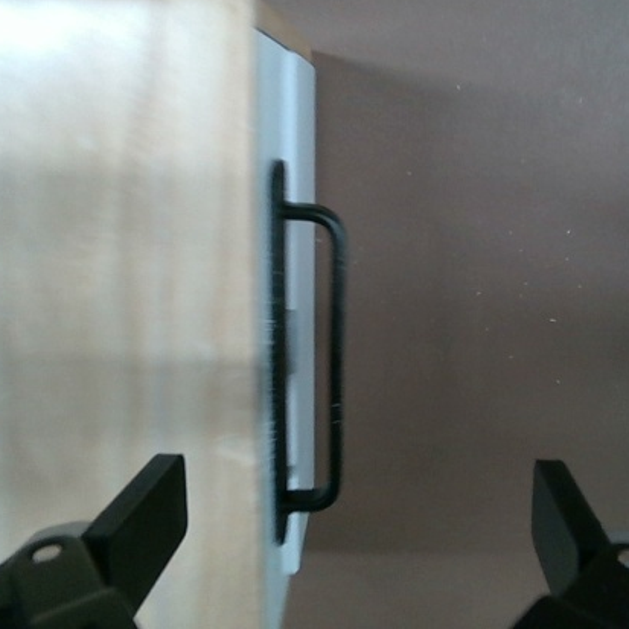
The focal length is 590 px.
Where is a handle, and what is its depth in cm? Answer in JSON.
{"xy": [320, 498], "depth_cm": 30.6}
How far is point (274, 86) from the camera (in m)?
0.248
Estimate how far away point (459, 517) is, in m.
0.508
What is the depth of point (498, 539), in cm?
51.5
